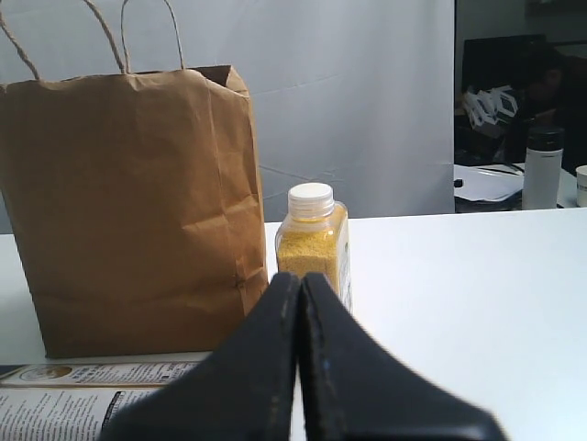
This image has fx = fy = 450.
* **the spot at pixel 258,260 range from camera (inches):** 18.5
* **the spot at pixel 517,392 depth value (inches):** 14.9
* **more remote of the spot at pixel 143,303 and the spot at pixel 139,97:** spot at pixel 143,303
* **the spot at pixel 495,299 distance from viewpoint (inches):** 19.6
* **camera-to-spot at pixel 97,80 distance (inches):** 14.4
* **the spot at pixel 139,97 to the spot at pixel 517,392 straight line (inches):** 15.5
* **the spot at pixel 102,175 z-depth (inches):** 15.4
